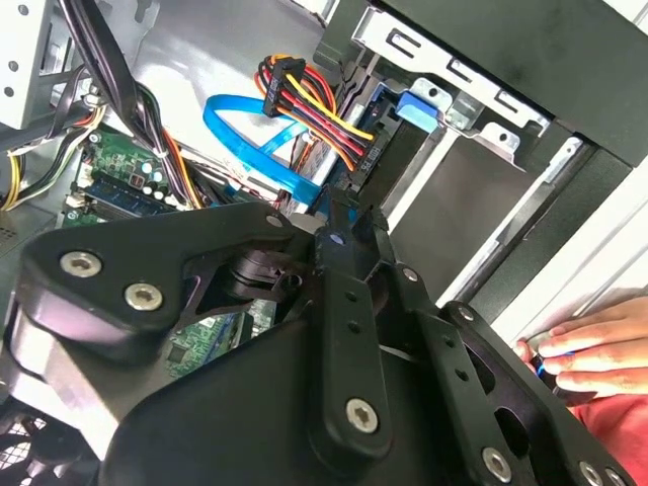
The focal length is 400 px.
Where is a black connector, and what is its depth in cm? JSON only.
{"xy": [285, 66], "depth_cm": 16.1}
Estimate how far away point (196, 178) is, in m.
0.27
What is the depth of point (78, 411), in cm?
6.7
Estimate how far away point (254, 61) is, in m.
0.30
